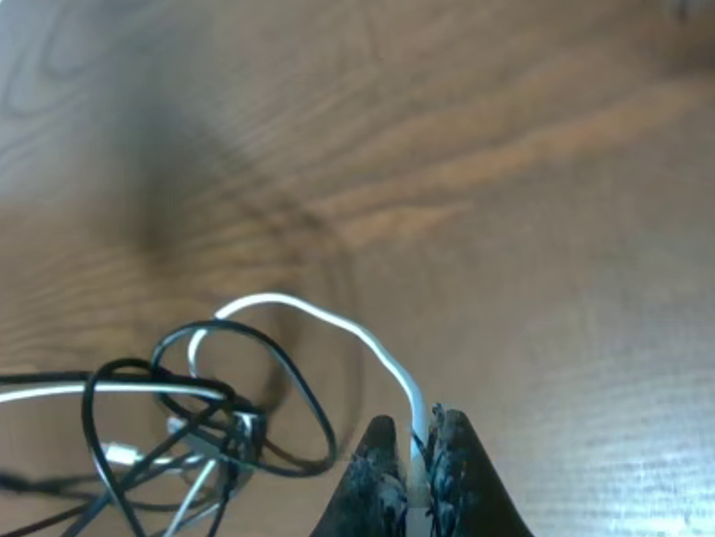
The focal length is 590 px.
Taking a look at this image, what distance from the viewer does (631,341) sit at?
0.22 metres

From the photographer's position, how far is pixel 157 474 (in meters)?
0.43

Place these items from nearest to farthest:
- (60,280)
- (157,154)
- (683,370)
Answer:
(683,370)
(157,154)
(60,280)

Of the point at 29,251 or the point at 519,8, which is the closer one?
the point at 519,8

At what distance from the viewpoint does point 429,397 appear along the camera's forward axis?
0.916ft

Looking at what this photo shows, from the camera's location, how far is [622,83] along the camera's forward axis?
21.7 centimetres

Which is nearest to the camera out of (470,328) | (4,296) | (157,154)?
(470,328)

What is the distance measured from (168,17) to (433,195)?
24.7 cm

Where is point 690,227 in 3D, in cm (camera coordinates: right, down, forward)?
(12.2, -1.5, 20.4)

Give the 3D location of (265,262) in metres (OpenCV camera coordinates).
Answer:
(-0.053, -0.004, 0.349)

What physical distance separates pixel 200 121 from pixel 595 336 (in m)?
0.28

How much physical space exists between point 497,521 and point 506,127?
0.21 m

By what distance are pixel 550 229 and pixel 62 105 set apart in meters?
0.43

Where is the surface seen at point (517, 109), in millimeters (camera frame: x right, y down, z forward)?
(69, -68, 245)

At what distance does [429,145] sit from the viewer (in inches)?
10.80

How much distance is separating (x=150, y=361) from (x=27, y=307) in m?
0.20

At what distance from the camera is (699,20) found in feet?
0.65

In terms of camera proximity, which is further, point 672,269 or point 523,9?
point 523,9

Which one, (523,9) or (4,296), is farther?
(4,296)

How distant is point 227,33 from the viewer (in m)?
0.36

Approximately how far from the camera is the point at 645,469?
0.711ft

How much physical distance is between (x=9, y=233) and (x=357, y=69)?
0.43m

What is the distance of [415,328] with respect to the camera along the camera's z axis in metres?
0.28
